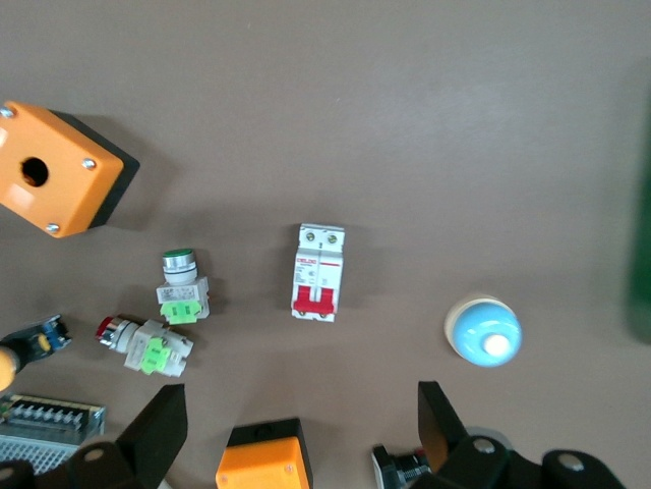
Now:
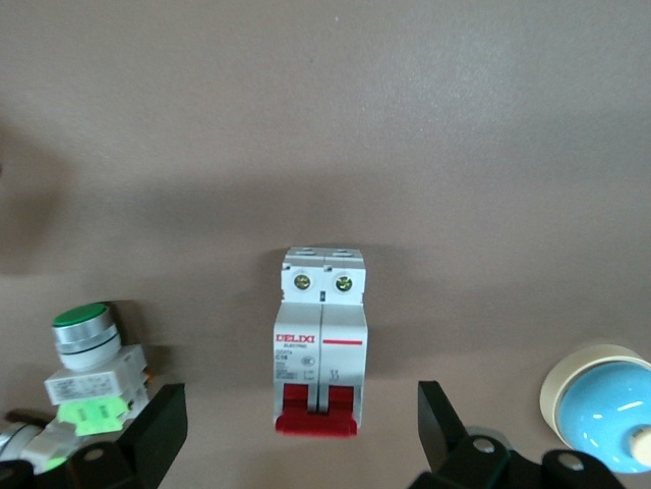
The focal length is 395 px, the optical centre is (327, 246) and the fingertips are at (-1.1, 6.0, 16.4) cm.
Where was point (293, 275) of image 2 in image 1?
[306, 232]
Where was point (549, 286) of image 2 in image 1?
[452, 256]
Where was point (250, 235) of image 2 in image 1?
[279, 216]
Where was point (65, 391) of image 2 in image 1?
[167, 296]
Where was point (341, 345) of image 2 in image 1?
[329, 266]
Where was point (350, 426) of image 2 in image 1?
[330, 308]
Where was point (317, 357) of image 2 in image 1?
[316, 272]
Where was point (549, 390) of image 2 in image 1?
[449, 318]
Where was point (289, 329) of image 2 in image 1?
[303, 256]
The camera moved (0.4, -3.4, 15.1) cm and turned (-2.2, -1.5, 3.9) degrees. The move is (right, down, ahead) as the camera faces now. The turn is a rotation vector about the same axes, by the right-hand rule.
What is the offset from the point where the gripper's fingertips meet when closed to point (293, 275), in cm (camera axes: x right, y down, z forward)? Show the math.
Match in image 1: (306, 232)
Lens distortion: small
With the camera's turn undone = (306, 232) rotated by (2.2, 1.5, -3.9) degrees = (315, 218)
Parallax in y = 218 − 275 = -57 px
Pixels from centre = 218 − 246 = -28 px
Depth = (focal length × move down − pixels from centre × move ahead) ÷ parallax = (395 × (-3.4) − (-28) × 15.1) ÷ (-57) = (-1343 − (-422.8)) ÷ (-57) = -920.2 ÷ (-57) = 16.1 cm
Right of the camera = (x − centre x) × depth ÷ focal length = (293 − 327) × 16.1 ÷ 395 = -1.4 cm
Down from the camera = (y − centre y) × depth ÷ focal length = (275 − 246) × 16.1 ÷ 395 = 1.2 cm
Offset = (right, down, depth) − fingertips = (-1.4, 1.2, 16.1) − (-1.1, 6.0, 16.4) = (-0.3, -4.8, -0.3) cm
Would closing now pinch that exact spot? no
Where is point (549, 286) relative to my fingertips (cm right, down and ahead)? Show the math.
Match in image 1: (452, 256)
Lens distortion: small
With the camera's turn undone = (452, 256) rotated by (2.2, 1.5, -3.9) degrees = (463, 232)
Parallax in x = 463 − 549 = -86 px
Pixels from centre = 463 − 327 = 136 px
Depth = (focal length × move right − pixels from centre × move ahead) ÷ parallax = (395 × 0.4 − 136 × 15.1) ÷ (-86) = (158 − 2053.6) ÷ (-86) = -1895.6 ÷ (-86) = 22.0 cm
Right of the camera ≈ 12.5 cm
Down from the camera ≈ 2.3 cm
Offset = (right, down, depth) − fingertips = (12.5, 2.3, 22.0) − (-1.1, 6.0, 16.4) = (13.6, -3.7, 5.6) cm
Would closing now pinch that exact spot? no
